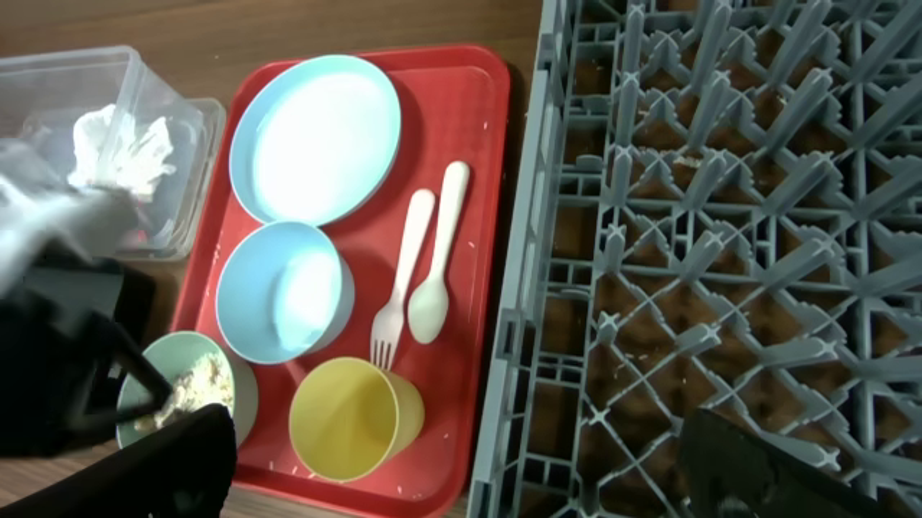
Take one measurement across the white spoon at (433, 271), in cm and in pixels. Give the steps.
Actual span ≈ 15.6 cm
Edge pixels: (422, 343), (452, 163)
Span in the image = √((452 − 422)² + (343 − 163)²) = 182 px
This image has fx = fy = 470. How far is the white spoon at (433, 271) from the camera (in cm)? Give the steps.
Depth = focal length × actual span ÷ span in the image = 470 × 15.6 ÷ 182 = 40.3 cm
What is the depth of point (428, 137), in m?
0.430
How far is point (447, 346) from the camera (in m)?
0.373
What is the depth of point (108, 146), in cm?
40.1
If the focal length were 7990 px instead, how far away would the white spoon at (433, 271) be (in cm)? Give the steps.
Depth = focal length × actual span ÷ span in the image = 7990 × 15.6 ÷ 182 = 684.9 cm
